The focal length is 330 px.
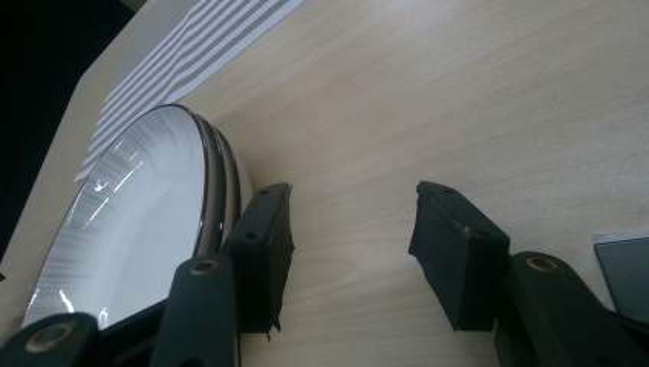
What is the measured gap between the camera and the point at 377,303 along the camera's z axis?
128 mm

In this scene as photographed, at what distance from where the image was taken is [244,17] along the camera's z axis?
0.295 meters

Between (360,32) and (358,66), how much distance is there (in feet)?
0.081

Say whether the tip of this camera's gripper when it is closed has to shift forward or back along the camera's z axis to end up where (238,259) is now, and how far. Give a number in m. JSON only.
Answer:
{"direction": "back", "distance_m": 0.041}

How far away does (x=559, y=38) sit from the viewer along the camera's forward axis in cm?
12.1

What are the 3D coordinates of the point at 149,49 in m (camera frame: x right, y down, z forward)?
(-0.236, -0.181, 0.447)

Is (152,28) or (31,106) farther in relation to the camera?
(31,106)

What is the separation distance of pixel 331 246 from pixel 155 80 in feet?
1.130

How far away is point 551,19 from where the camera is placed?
0.125m

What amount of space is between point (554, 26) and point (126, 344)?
0.537 ft

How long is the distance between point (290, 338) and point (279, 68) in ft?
0.564

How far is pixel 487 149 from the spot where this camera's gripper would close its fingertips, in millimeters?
56

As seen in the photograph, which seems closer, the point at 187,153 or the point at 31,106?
the point at 187,153

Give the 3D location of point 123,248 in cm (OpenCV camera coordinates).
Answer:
(-14.1, 4.6, 23.3)

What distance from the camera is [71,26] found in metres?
1.270

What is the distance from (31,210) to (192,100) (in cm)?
45.8

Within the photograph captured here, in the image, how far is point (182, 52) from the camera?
360 millimetres

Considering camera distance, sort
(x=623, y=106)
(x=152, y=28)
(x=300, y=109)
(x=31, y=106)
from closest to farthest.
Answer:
(x=623, y=106), (x=300, y=109), (x=152, y=28), (x=31, y=106)

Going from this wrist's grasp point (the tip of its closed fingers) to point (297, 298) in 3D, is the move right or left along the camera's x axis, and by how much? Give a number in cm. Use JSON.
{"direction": "left", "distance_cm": 2.1}

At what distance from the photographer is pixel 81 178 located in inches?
17.09

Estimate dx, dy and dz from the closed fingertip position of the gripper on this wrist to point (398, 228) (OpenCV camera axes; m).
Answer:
(0.021, 0.012, 0.021)

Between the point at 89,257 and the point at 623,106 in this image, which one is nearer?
the point at 623,106

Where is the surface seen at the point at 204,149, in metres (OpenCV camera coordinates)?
(-0.058, -0.017, 0.161)

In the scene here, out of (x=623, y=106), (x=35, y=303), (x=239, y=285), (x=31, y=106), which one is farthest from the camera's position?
(x=31, y=106)

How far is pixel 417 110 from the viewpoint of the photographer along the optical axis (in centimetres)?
14.8

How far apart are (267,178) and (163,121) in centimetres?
7.9

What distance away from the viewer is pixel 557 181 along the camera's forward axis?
10.5 cm
